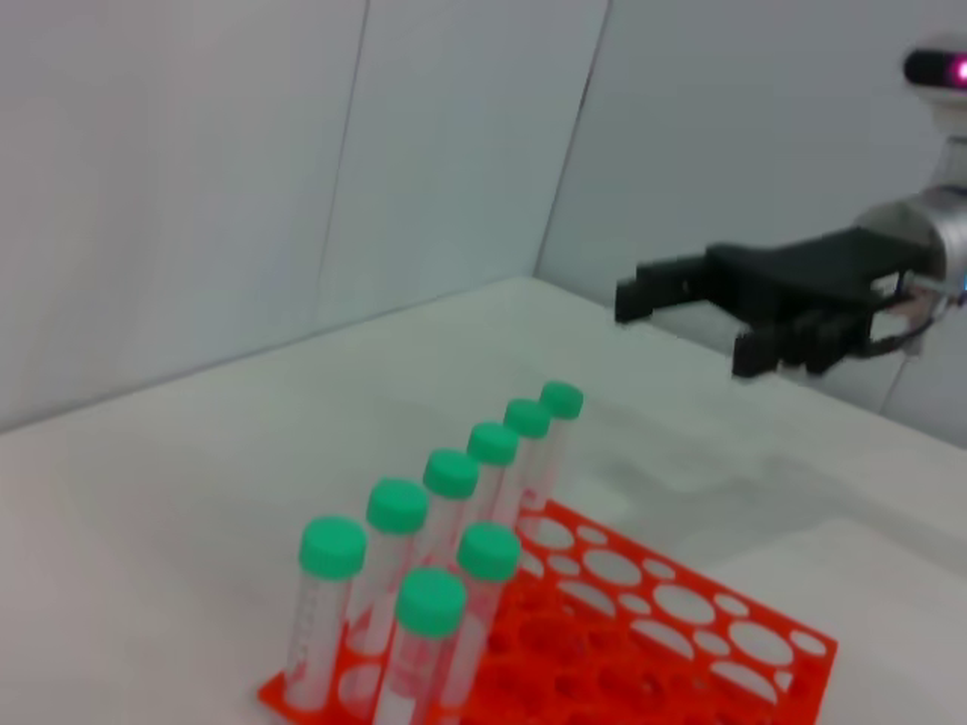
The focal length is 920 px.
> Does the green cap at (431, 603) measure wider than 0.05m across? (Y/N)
N.
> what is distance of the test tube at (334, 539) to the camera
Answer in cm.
28.7cm.
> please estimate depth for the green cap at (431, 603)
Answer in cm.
27.3cm.
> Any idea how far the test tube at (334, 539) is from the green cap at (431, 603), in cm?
3.7cm.
